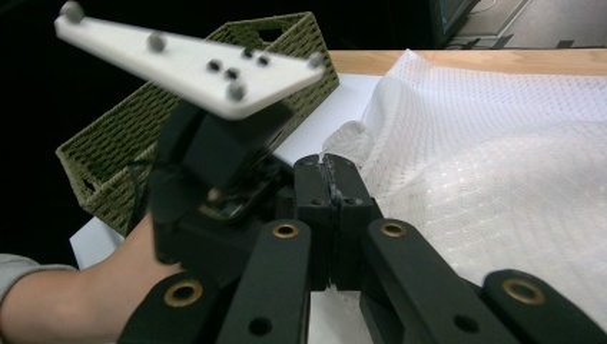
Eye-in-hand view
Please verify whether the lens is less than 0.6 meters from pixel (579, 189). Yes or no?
yes

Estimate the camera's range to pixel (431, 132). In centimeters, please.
About 34.5 centimeters.

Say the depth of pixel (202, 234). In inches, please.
Approximately 4.7 inches.

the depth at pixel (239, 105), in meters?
The camera is 0.092 meters from pixel (239, 105).

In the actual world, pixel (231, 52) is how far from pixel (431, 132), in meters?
Around 0.286 meters, point to point.

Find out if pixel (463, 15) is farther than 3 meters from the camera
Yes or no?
no

